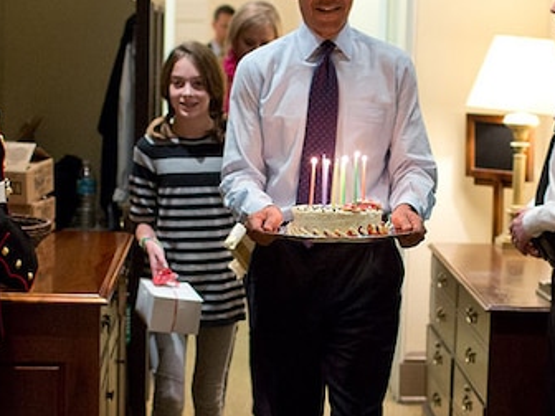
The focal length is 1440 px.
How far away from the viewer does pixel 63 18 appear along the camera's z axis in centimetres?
563

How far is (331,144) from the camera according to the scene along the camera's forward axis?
10.8 ft

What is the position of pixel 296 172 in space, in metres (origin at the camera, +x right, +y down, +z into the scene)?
(0.04, -0.08, 3.30)

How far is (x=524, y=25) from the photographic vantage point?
555 cm

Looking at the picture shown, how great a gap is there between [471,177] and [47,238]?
185 cm

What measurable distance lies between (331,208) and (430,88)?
8.49 ft

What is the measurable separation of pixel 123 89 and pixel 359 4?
2713 millimetres

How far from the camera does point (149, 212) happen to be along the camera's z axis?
406 cm

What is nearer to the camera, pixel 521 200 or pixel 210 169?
pixel 210 169

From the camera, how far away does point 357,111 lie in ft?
10.7

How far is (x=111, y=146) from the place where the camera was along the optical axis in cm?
530

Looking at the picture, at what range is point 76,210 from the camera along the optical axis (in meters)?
5.09

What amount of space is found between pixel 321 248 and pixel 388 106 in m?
0.38

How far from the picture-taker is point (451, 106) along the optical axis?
5.57 m

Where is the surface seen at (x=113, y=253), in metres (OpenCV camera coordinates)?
(-0.47, 0.13, 4.15)

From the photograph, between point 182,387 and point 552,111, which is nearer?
point 182,387

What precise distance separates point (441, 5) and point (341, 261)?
257 centimetres

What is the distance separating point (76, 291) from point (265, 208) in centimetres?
60

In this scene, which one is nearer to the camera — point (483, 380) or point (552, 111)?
point (483, 380)

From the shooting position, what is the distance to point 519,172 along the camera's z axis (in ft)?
16.5

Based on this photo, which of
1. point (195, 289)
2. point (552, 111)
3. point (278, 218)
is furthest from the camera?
point (552, 111)

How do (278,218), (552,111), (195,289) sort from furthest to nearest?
(552,111), (195,289), (278,218)

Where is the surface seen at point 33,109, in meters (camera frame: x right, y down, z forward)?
(-0.94, -0.38, 5.64)
